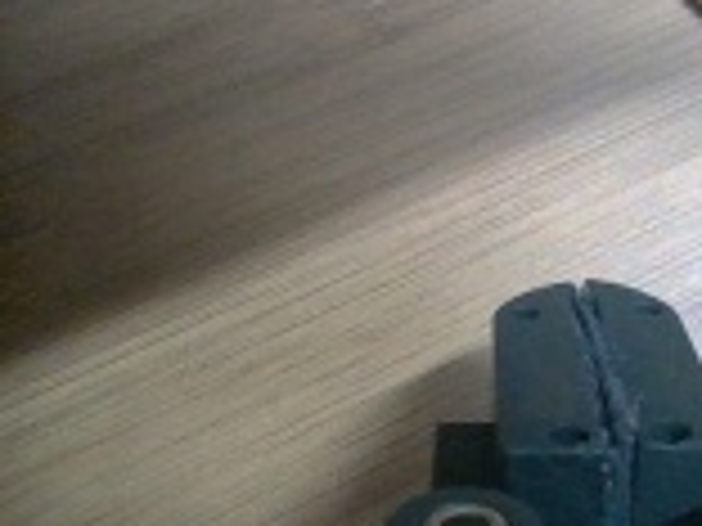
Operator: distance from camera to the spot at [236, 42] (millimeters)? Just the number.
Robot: 162
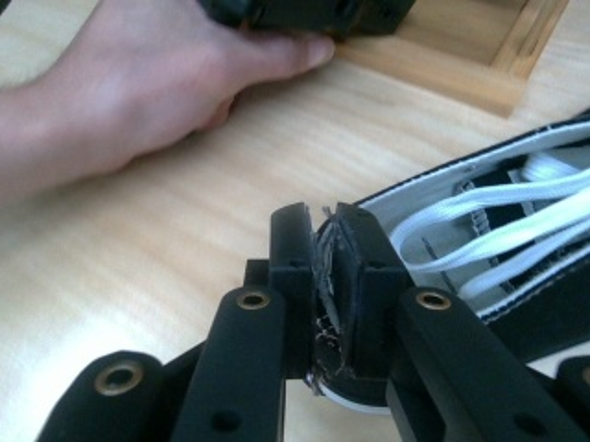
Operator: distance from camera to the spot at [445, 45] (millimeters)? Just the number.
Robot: 234
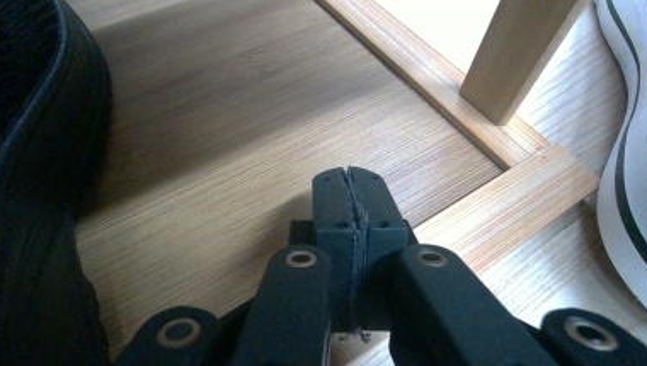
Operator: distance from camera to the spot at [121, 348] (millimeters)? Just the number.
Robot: 92
